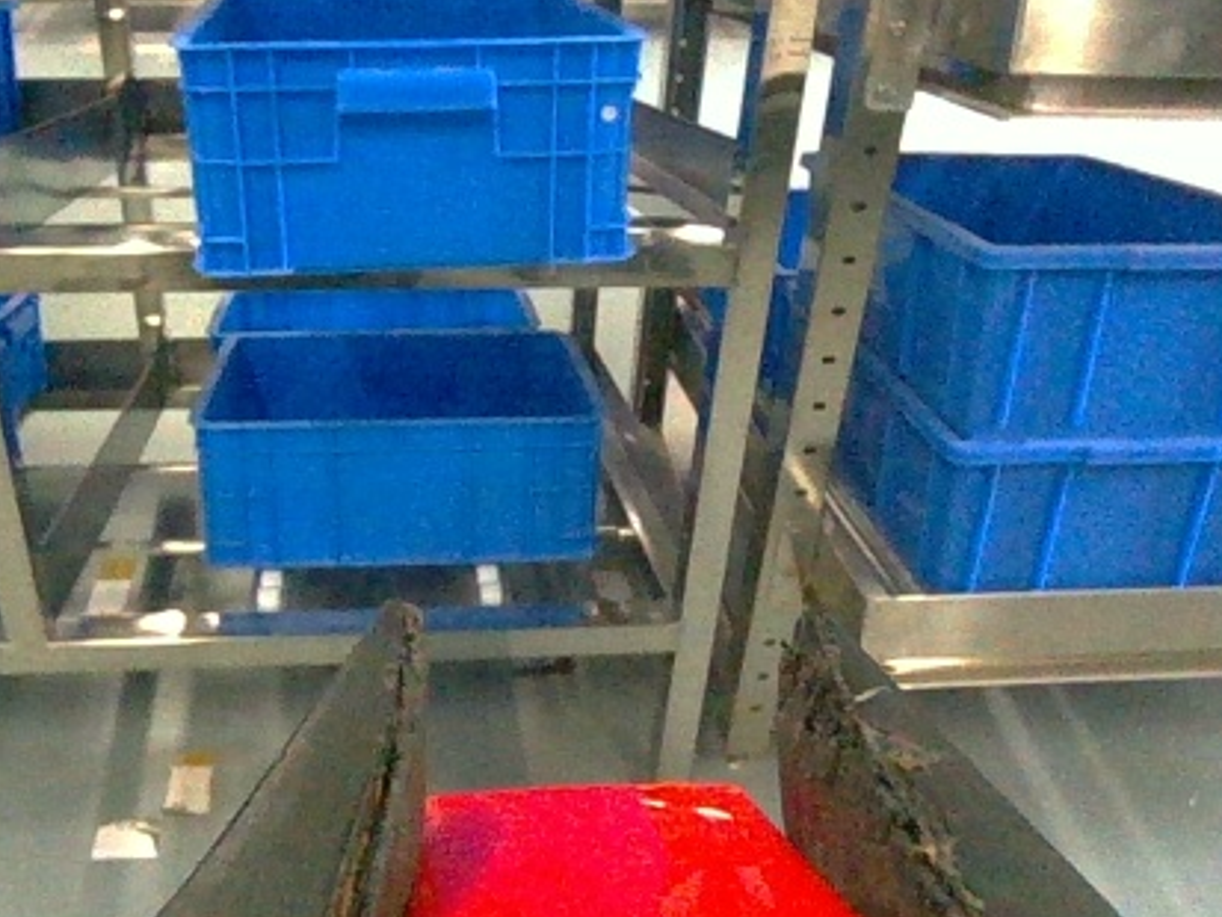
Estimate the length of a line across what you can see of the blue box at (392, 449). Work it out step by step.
True size ≈ 39.8 cm
Endpoints: (200, 452), (599, 446)
Apparent size = sqrt((599 - 200)^2 + (452 - 446)^2) = 399 px
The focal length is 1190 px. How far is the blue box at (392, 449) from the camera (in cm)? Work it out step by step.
Depth = focal length * true size / apparent size = 1190 * 39.8 / 399 = 118.7 cm
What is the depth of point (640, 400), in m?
1.77
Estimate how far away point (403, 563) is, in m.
1.24
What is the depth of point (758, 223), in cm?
94.8
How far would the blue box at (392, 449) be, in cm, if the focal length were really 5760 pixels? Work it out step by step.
Depth = focal length * true size / apparent size = 5760 * 39.8 / 399 = 574.6 cm
